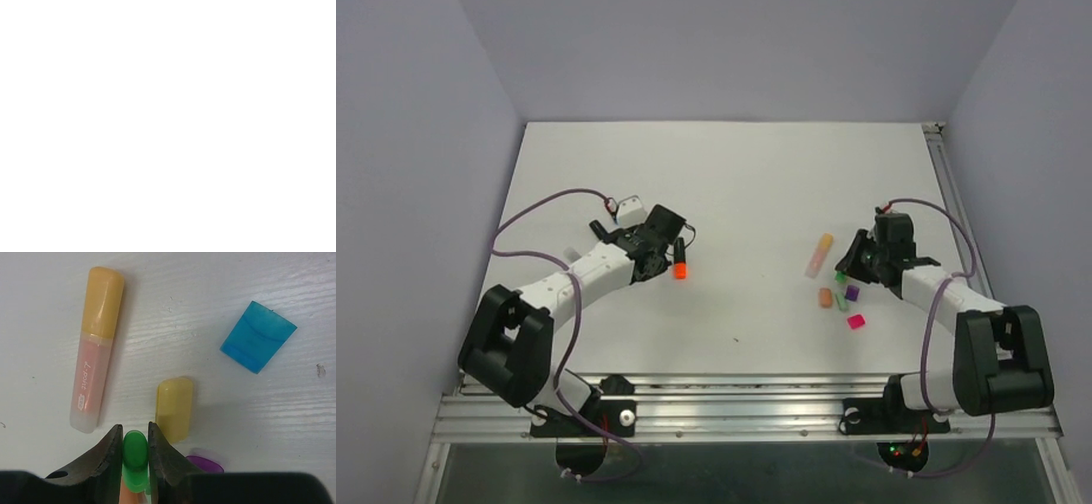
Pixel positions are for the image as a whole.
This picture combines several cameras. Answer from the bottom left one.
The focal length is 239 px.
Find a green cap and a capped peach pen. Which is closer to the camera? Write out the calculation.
Green cap: at (135, 454), depth: about 13.0 cm
Capped peach pen: at (96, 349), depth: about 15.8 cm
Depths: 13.0 < 15.8
Closer to the camera: green cap
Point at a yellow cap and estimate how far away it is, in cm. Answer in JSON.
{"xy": [174, 409], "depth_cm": 14.4}
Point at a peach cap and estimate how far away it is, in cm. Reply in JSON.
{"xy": [130, 501], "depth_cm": 18.0}
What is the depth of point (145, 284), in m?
0.15
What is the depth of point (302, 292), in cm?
11.9
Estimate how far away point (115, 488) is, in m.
0.10
